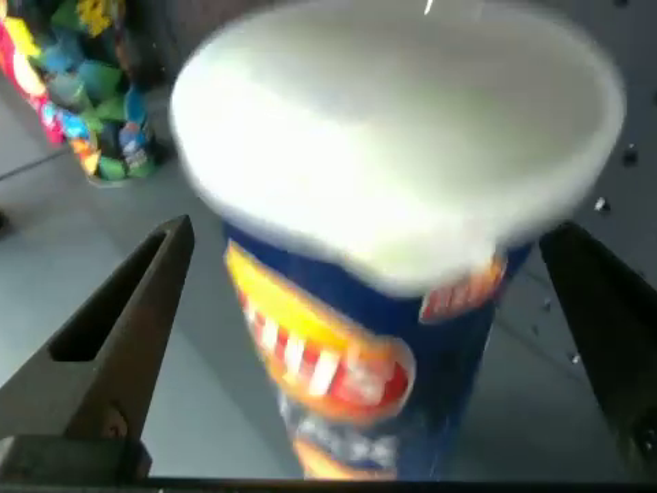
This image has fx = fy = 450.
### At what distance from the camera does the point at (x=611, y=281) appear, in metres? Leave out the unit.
0.092

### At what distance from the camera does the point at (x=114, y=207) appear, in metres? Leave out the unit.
0.370

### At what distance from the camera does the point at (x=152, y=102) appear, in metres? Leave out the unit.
0.476

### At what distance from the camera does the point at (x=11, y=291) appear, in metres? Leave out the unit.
0.315

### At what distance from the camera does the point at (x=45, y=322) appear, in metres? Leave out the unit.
0.295

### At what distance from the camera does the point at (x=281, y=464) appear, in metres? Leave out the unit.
0.230

